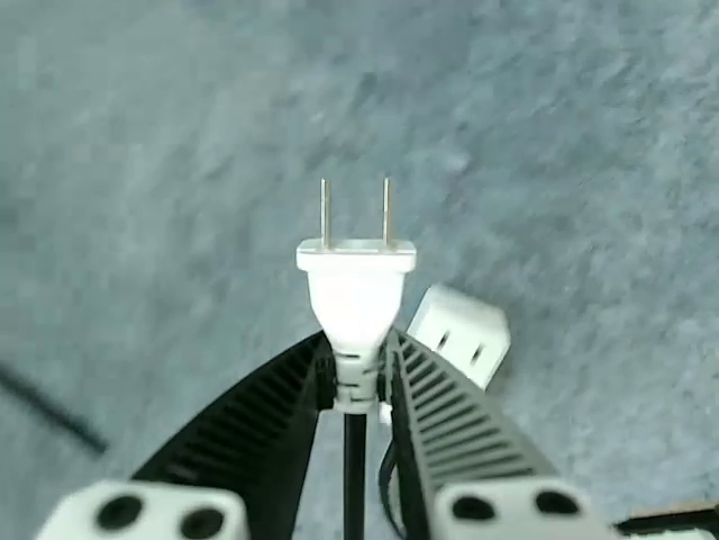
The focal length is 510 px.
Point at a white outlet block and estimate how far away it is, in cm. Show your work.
Location: (455, 325)
Opposite edges: (420, 306), (504, 356)
Apparent span = √((504 − 420)² + (356 − 306)²) = 98 px
Actual span ≈ 3.2 cm
Distance = focal length × actual span ÷ apparent span = 510 × 3.2 ÷ 98 = 16.7 cm
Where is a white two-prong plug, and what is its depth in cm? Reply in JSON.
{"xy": [355, 276], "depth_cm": 10.9}
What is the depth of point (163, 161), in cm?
16.0
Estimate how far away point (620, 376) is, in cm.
19.8
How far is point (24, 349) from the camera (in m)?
0.193
